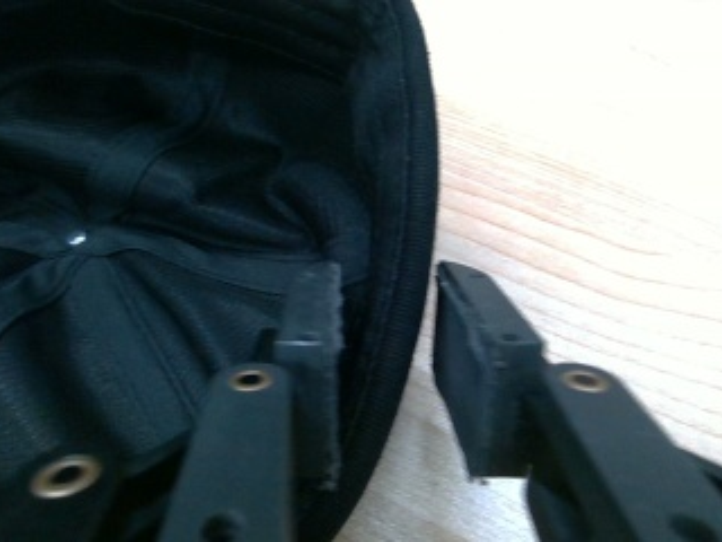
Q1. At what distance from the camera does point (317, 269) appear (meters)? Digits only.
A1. 0.109

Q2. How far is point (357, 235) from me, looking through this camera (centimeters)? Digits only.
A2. 12.9

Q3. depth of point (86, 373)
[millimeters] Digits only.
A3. 113

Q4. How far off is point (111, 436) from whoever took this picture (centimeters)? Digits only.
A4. 10.2

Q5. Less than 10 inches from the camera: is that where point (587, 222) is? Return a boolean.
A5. true

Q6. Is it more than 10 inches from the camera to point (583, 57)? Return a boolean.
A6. false

